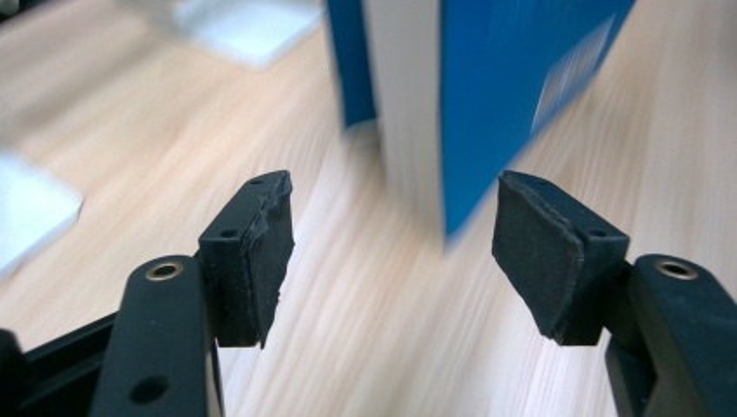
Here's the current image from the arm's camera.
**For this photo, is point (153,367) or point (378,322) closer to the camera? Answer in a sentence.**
The nearer one is point (153,367).

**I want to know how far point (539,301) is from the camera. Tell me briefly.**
Somewhere near 8.2 cm.

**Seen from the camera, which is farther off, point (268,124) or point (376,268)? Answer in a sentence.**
Point (268,124), it's more distant.

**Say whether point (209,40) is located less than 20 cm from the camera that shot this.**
no

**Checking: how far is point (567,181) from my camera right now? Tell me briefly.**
Roughly 21.4 cm.

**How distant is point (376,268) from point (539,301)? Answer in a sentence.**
I get 10.8 cm.

